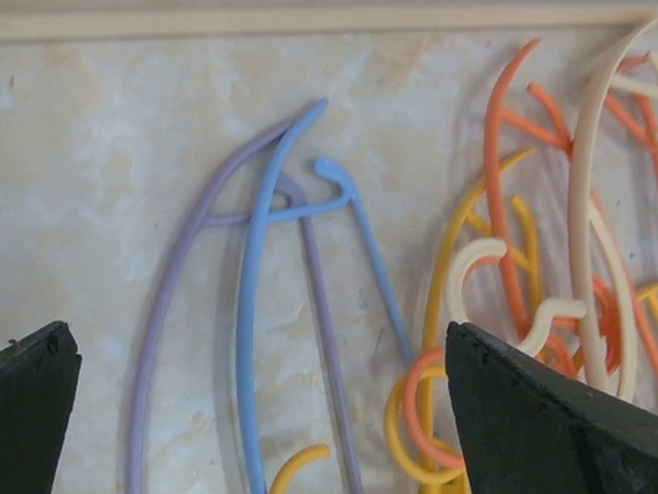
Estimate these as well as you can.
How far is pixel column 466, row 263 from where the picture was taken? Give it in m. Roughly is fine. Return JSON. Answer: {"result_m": 0.33}
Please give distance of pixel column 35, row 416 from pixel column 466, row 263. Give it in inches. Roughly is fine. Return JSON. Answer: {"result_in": 10}
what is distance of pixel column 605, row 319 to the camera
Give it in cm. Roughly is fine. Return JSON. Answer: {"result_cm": 37}
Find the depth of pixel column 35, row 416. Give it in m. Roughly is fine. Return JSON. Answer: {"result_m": 0.12}
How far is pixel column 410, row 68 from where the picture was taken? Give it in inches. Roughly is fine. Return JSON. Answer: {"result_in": 16}
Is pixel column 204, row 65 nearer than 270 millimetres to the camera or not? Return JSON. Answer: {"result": false}
